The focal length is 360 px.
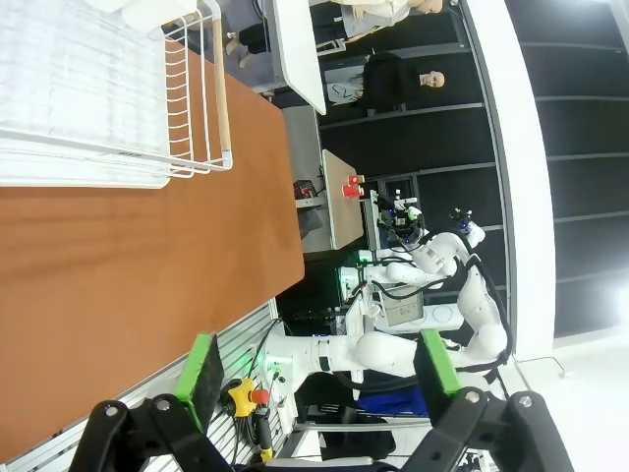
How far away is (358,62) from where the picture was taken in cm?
315.1

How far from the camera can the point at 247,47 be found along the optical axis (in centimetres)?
252.5

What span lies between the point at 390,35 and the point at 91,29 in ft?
12.19

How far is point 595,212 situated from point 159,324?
14.143 feet

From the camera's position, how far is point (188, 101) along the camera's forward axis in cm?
57.2

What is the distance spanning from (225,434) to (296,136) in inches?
74.29

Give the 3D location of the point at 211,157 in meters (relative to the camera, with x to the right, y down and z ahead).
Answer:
(-0.213, -0.173, 0.708)

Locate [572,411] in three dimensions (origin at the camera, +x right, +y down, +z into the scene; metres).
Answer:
(2.414, 1.590, 2.425)

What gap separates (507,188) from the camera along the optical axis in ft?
11.02

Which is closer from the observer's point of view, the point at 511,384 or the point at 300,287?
the point at 300,287

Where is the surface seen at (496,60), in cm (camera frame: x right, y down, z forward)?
(193.2, -191.2, 308.8)

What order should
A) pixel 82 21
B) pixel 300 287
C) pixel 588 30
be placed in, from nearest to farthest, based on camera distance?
pixel 82 21 → pixel 300 287 → pixel 588 30

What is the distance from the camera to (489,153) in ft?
11.15

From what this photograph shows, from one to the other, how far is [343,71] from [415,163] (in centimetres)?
121.9

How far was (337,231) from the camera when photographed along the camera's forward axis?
2254 mm

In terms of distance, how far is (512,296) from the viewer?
11.710ft

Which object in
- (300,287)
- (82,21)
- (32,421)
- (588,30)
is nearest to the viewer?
(32,421)

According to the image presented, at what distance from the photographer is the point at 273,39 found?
116.1 centimetres

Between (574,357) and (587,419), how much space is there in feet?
3.87

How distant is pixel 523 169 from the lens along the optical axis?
325.3 centimetres

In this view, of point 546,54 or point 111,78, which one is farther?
point 546,54

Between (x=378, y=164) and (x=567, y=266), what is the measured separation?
8.118 ft

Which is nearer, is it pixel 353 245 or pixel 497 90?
pixel 353 245
